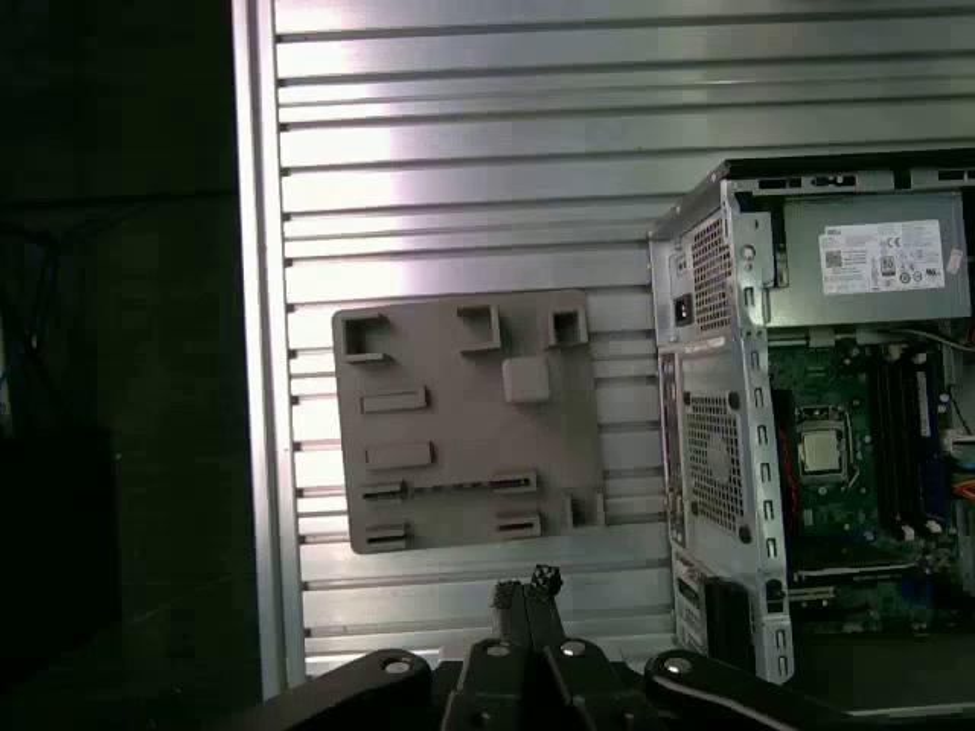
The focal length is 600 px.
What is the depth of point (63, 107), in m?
1.166
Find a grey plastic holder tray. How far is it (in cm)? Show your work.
Position in the image: (468, 392)
Endpoints: (342, 431), (594, 409)
Size in the image = √((594 − 342)² + (431 − 409)²) = 253 px
True size ≈ 13.7 cm
Depth = focal length × true size / size in the image = 600 × 13.7 / 253 = 32.5 cm
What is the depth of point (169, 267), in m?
1.154
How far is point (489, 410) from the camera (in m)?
0.330
